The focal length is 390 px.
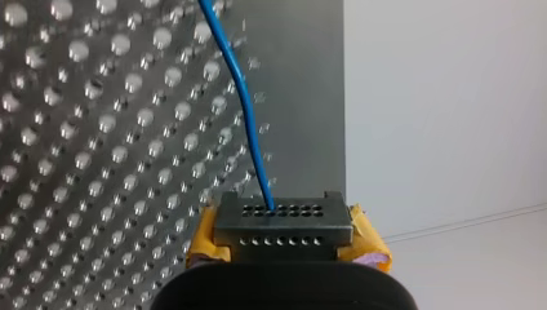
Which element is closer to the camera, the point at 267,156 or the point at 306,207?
the point at 306,207

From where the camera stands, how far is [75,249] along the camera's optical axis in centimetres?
25.0

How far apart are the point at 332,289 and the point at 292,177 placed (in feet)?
0.563

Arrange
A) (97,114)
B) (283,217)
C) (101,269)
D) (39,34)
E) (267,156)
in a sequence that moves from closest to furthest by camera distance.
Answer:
(283,217)
(39,34)
(97,114)
(267,156)
(101,269)

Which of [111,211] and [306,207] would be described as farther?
[111,211]

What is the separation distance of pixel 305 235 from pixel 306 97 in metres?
0.122

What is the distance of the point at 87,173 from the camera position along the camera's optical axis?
22.2 cm

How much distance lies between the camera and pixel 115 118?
207 mm

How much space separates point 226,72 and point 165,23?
0.122ft

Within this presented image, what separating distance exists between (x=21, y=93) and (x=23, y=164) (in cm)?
4.2

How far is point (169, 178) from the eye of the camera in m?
0.233

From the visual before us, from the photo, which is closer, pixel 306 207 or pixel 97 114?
pixel 306 207

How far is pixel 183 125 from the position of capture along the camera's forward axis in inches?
8.52

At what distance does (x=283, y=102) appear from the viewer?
0.718 feet

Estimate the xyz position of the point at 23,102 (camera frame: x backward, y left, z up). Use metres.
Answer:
(-0.195, 0.126, 0.032)

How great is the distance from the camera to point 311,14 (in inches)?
7.71

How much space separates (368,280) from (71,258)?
0.764 ft

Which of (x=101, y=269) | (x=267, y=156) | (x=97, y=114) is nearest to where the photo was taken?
(x=97, y=114)

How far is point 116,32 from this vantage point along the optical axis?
0.185 meters

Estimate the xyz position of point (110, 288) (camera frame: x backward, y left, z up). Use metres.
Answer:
(-0.271, 0.115, -0.085)

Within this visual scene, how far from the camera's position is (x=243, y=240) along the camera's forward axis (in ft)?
0.374

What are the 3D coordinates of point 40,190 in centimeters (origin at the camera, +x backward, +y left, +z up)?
(-22.3, 13.4, -1.4)

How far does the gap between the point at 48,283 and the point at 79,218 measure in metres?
0.062
